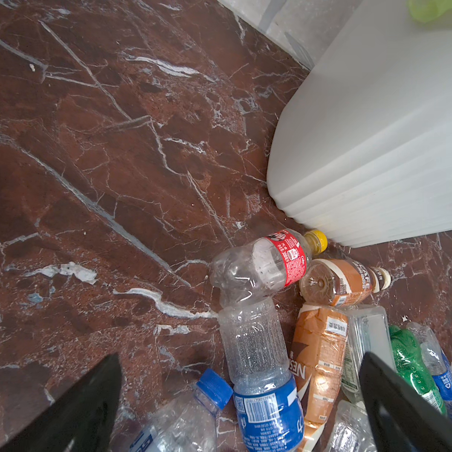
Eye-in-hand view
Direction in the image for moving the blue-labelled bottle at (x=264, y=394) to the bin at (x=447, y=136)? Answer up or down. up
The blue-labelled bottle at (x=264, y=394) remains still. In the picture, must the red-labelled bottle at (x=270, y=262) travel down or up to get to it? down
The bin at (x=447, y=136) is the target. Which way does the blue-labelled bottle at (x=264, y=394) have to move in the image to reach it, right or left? right
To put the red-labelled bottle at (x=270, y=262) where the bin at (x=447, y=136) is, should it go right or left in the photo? right
